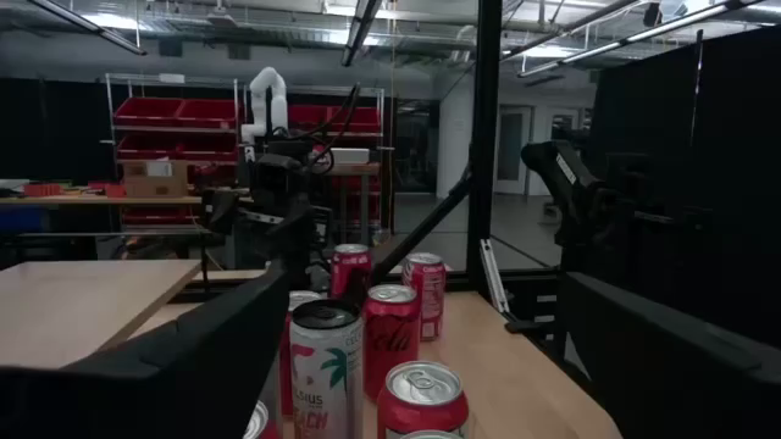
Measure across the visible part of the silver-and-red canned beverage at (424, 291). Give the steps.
Physical span ≈ 13.0 cm
Endpoints: (424, 253), (424, 339)
Span in pixels = 339 − 253 = 86 px
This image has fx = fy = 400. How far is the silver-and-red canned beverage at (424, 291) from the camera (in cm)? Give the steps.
Distance from the camera = focal length × physical span / span in pixels = 400 × 13.0 / 86 = 60.5 cm
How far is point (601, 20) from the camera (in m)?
4.079
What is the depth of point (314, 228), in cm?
55.1
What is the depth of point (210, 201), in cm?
53.9
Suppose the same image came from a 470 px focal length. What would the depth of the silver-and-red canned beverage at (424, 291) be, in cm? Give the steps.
Distance from the camera = focal length × physical span / span in pixels = 470 × 13.0 / 86 = 71.0 cm
